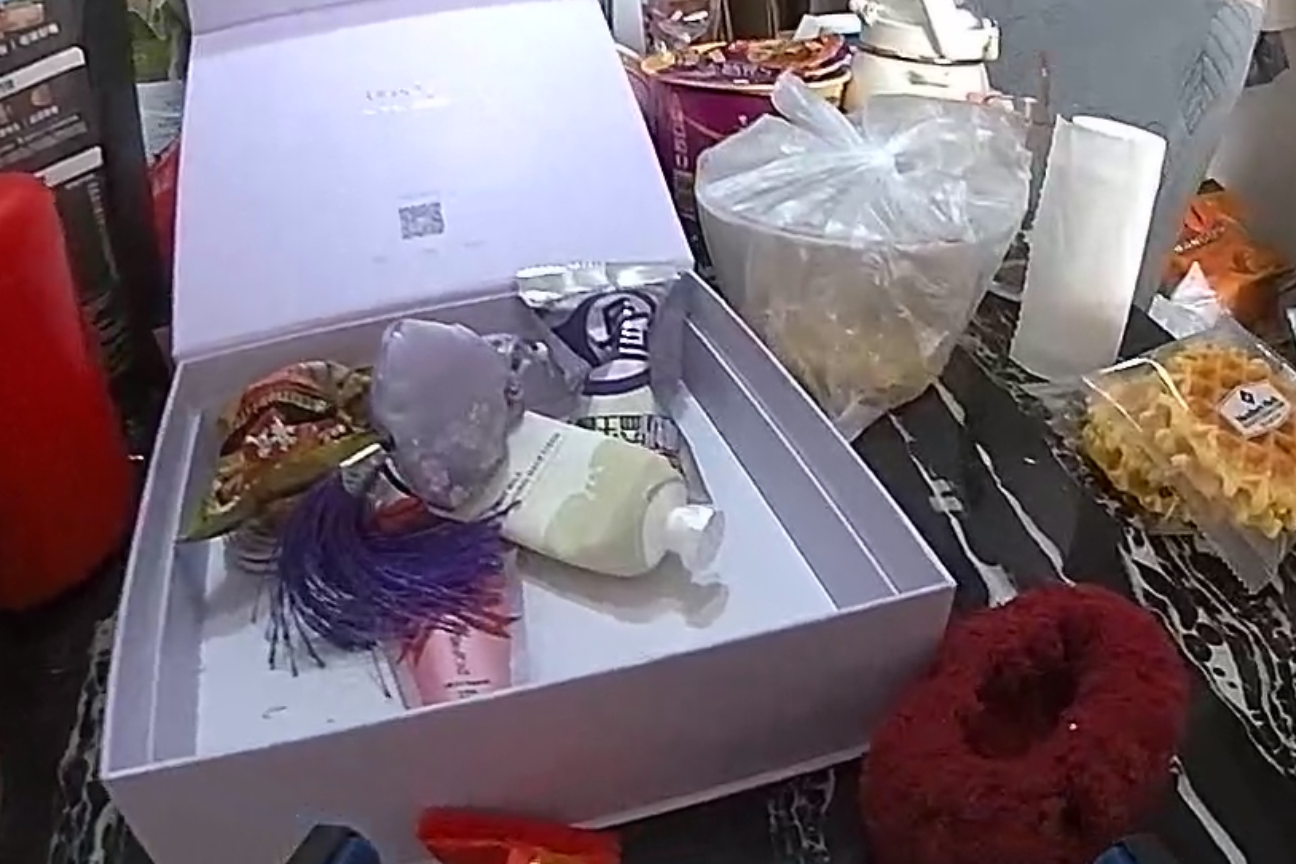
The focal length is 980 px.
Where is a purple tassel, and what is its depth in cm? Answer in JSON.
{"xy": [381, 571], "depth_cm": 30.3}
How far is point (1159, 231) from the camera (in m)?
0.667
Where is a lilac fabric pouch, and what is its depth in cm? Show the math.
Location: (453, 413)
Edges: (423, 503), (460, 325)
Apparent span = √((460 - 423)² + (503 - 325)²) = 182 px
Real span ≈ 6.0 cm
Distance = focal length · real span / apparent span = 980 · 6.0 / 182 = 32.3 cm
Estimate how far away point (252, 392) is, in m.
0.314
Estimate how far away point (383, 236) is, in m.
0.381
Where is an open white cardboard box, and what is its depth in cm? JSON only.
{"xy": [553, 718], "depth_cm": 22.7}
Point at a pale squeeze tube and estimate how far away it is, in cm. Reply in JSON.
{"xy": [611, 518], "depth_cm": 31.8}
